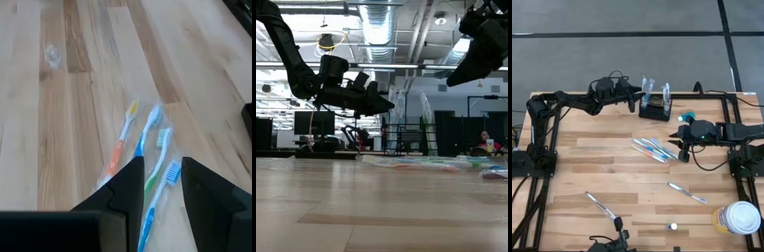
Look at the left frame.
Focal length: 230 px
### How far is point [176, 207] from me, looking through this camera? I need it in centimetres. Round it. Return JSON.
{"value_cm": 25}

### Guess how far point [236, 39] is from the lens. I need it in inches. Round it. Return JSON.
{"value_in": 17}

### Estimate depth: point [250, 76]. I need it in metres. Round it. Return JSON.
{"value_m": 0.37}

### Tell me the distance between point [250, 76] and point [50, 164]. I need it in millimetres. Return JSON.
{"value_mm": 343}

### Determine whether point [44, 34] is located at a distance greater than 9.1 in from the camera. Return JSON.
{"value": true}

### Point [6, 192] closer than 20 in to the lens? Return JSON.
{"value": true}

